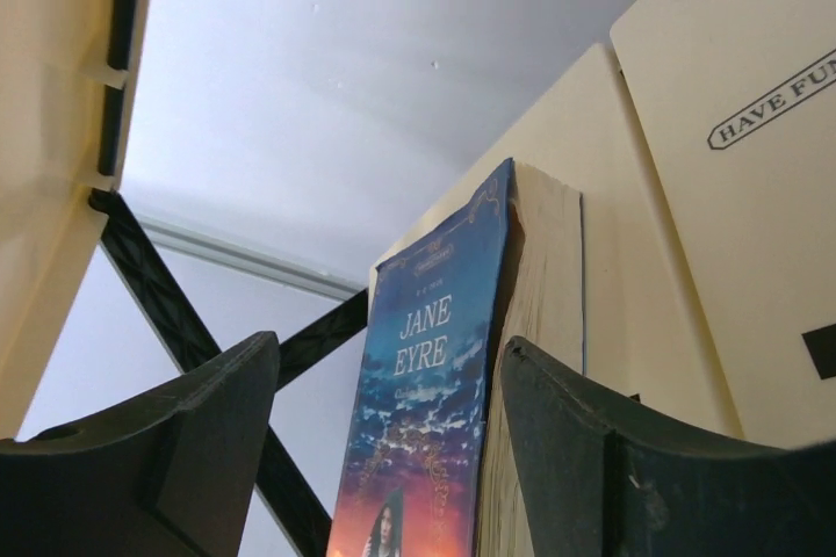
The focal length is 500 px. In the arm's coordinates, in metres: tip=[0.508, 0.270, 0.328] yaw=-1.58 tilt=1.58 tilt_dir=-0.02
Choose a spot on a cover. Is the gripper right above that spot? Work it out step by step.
Cover: pixel (408, 496)
Where the gripper would land: (578, 407)
Error right in the image ≈ -0.069 m
Error up in the image ≈ -0.017 m
Image right, in the arm's axes = (cos(yaw), sin(yaw)) = (cos(-1.58), sin(-1.58)) = (-0.009, -1.000)
Image up, in the arm's axes = (-sin(yaw), cos(yaw)) = (1.000, -0.009)
Move = error right × image right + error up × image up = -0.069 × (-0.009, -1.000) + (-0.017) × (1.000, -0.009) = (-0.016, 0.069) m
Goal = tip + move = (0.508, 0.270) + (-0.016, 0.069) = (0.492, 0.339) m
Length of the move = √((-0.016)² + 0.069²) = 0.071 m
Lined up (within 0.02 m)? 0.071 ≥ 0.02, so no
